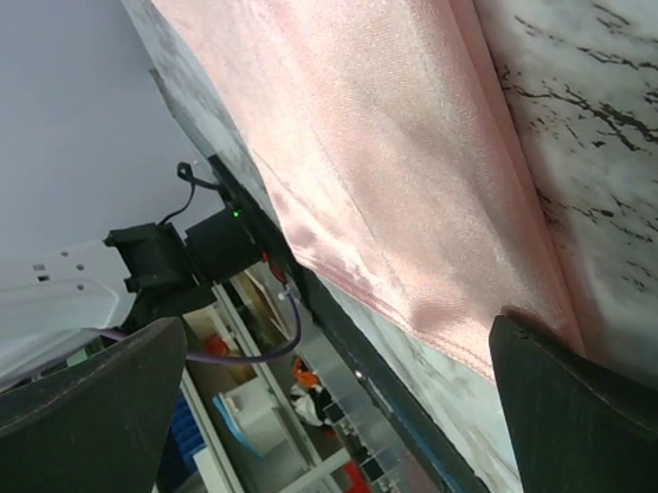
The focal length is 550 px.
remaining stroke from the gripper tips to the shiny salmon-pink satin napkin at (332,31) ... 5.0 centimetres
